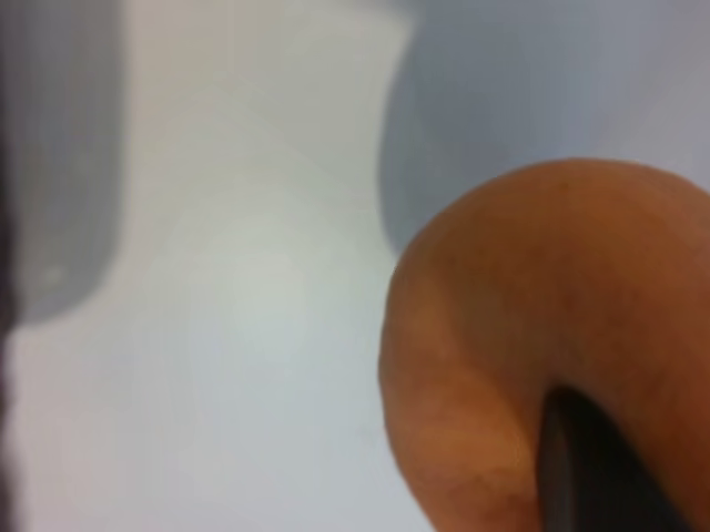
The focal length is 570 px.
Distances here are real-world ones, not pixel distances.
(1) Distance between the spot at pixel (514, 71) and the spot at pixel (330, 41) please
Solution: 4 centimeters
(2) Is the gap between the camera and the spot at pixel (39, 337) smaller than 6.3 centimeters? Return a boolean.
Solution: false
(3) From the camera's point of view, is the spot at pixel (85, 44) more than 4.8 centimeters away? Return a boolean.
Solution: true
